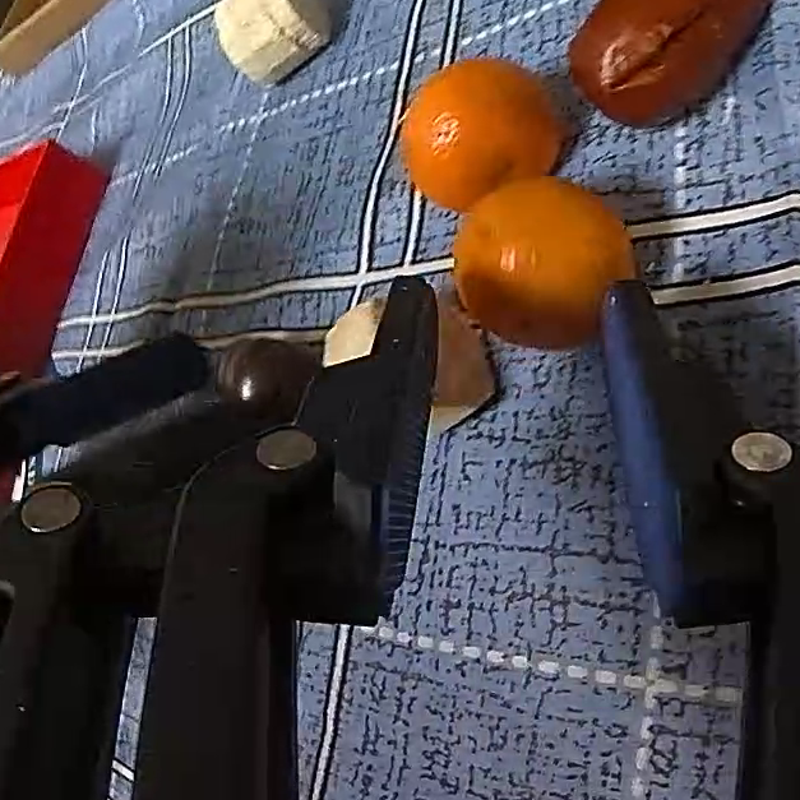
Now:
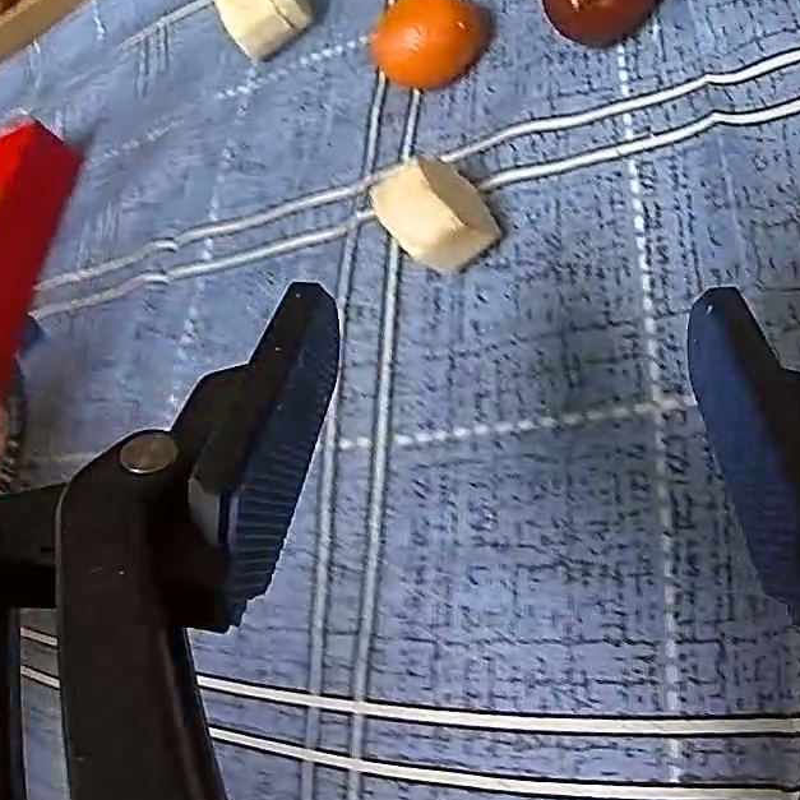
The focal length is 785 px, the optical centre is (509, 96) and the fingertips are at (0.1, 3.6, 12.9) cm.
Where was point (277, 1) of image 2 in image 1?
[280, 21]
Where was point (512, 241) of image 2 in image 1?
[510, 407]
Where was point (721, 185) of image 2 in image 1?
[790, 389]
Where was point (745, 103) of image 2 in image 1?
out of view
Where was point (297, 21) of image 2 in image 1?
[308, 41]
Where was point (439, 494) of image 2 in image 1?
[394, 706]
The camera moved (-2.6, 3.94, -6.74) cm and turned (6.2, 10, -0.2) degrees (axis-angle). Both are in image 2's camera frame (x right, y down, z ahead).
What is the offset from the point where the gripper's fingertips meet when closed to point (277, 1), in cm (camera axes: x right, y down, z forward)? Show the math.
Same point in image 1: (280, 21)
Lens distortion: small
Corrected for the turn = (280, 21) rotated by (-6.2, -10, 0.2) degrees = (123, 103)
Parallax in x = 123 - 277 = -154 px
Pixels from centre = 123 - 509 = -386 px
Depth = (focal length * move right - pixels from centre * move ahead) / parallax = (785 * (-2.6) - (-386) * (-6.74)) / (-154) = (-2041 - 2601.64) / (-154) = -4642.64 / (-154) = 30.1 cm
Right of the camera ≈ -9.2 cm
Down from the camera ≈ -3.8 cm
From the fingertips = (right, down, depth) - fingertips = (-9.2, -3.8, 30.1) - (0.1, 3.6, 12.9) = (-9.3, -7.4, 17.2) cm
Between the fingers? no
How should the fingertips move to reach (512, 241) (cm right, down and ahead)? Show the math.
Same point in image 1: (510, 407)
Lens distortion: significant, but it mostly cancels in the depth
Corrected for the turn = (510, 407) rotated by (-6.2, -10, 0.2) degrees = (367, 516)
Parallax in y = 516 - 241 = 275 px
Pixels from centre = 516 - 96 = 420 px
Depth = (focal length * move down - pixels from centre * move ahead) / parallax = (785 * 3.94 - 420 * (-6.74)) / 275 = (3092.9 - (-2830.8)) / 275 = 5923.7 / 275 = 21.5 cm
Right of the camera = (x - centre x) * depth / focal length = (512 - 509) * 21.5 / 785 = 0.1 cm
Down from the camera = (y - centre y) * depth / focal length = (241 - 96) * 21.5 / 785 = 4.0 cm
From the fingertips = (right, down, depth) - fingertips = (0.1, 4.0, 21.5) - (0.1, 3.6, 12.9) = (0.0, 0.4, 8.6) cm
Between the fingers? no
